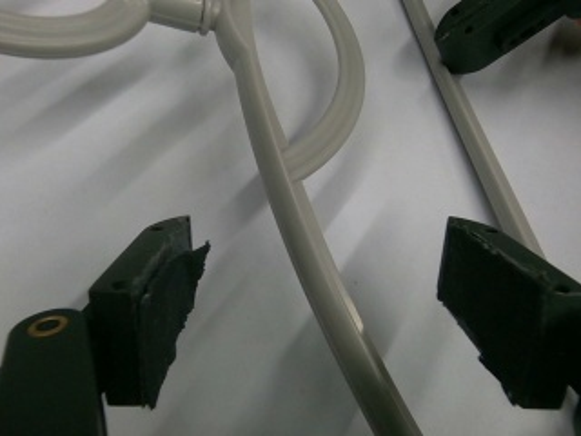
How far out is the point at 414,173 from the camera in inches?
6.07

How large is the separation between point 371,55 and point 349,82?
28mm

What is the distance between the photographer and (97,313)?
0.062 meters

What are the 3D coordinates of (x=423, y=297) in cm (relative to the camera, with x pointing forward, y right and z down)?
(13.1, 4.4, 2.6)

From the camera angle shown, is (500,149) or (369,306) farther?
(500,149)

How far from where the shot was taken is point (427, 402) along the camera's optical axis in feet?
0.381

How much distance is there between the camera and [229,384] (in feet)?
0.358

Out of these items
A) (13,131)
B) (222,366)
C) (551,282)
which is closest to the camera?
(551,282)

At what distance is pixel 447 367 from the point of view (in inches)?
4.79

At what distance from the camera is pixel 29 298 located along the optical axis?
11.0 cm

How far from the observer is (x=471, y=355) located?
0.410ft

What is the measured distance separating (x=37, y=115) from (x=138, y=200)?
0.051 metres

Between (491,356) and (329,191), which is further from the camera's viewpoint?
(329,191)

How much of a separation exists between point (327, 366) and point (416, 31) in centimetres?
16.1

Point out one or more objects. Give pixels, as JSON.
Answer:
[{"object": "hanger", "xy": [280, 171]}]

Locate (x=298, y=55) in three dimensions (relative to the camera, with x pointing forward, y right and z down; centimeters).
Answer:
(17.3, 0.4, -7.1)

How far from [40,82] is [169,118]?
0.164 feet

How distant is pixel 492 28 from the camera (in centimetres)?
15.0
